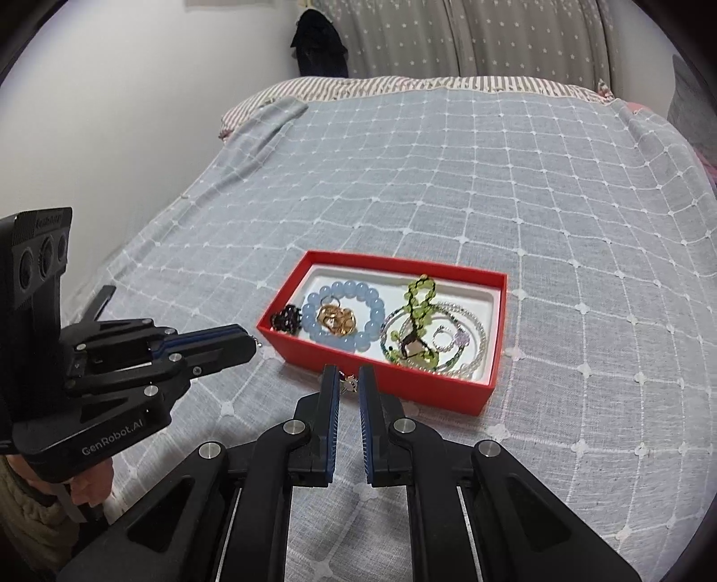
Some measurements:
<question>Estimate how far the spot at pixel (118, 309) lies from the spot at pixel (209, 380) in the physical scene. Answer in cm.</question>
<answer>37.2 centimetres</answer>
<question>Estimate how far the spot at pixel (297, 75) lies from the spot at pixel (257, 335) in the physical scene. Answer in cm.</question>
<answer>280.4 centimetres</answer>
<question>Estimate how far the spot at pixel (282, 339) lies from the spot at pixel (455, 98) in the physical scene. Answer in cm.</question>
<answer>78.1 centimetres</answer>
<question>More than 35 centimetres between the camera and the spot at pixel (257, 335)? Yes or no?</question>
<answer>No</answer>
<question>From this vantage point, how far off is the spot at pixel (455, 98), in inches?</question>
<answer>22.4 inches</answer>
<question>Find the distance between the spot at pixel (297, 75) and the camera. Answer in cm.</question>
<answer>192.9 centimetres</answer>
